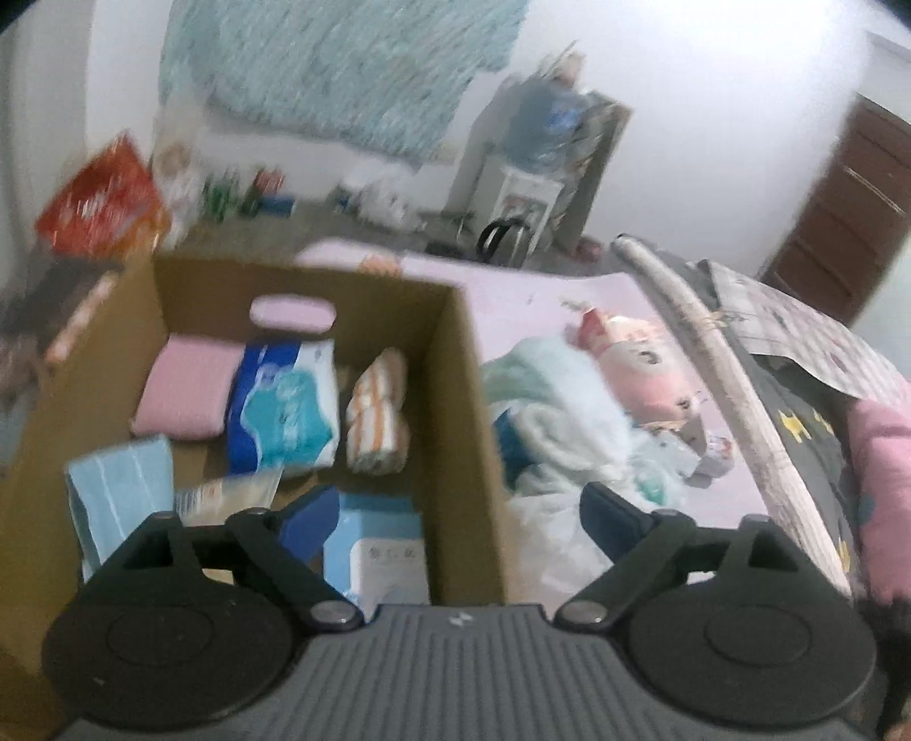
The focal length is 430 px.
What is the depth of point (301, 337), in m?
0.378
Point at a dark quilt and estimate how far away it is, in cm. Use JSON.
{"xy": [809, 434], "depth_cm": 55.0}
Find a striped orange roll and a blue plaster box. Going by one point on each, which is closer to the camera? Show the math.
Striped orange roll: at (379, 422), depth ≈ 31.9 cm
Blue plaster box: at (382, 548), depth ≈ 28.1 cm
Comparison: 28.1 < 31.9
Answer: blue plaster box
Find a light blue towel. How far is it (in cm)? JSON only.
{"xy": [120, 502], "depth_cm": 21.2}
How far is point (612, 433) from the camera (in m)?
0.304
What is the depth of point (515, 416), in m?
0.299
